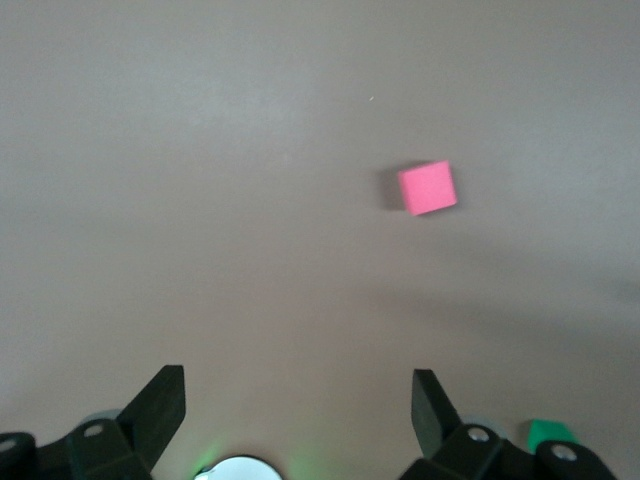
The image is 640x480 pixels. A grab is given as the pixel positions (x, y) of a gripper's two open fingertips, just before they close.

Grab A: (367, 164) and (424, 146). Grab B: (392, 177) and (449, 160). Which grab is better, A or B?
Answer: B

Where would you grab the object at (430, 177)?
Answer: [[396, 195], [454, 178]]

